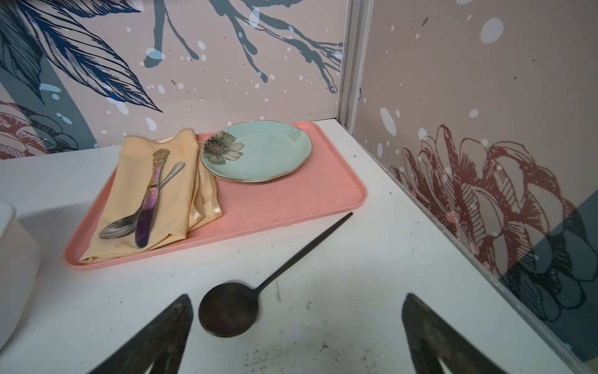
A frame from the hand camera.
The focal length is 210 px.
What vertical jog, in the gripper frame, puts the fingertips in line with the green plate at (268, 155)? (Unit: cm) down: 3.8
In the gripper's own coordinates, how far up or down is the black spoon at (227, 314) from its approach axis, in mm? down: 91
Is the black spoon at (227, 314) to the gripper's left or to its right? left
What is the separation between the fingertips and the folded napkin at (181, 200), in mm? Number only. 243
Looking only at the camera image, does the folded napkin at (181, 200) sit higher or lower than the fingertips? higher
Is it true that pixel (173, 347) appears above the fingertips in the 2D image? no
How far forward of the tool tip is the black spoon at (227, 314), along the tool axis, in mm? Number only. 57
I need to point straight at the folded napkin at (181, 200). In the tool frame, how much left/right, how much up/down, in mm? left: 156, down: 54
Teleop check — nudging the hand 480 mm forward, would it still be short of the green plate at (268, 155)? no
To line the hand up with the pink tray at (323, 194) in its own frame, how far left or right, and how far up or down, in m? right: 0.038, down: 0.065
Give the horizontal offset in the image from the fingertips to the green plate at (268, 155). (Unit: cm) left: 5.5
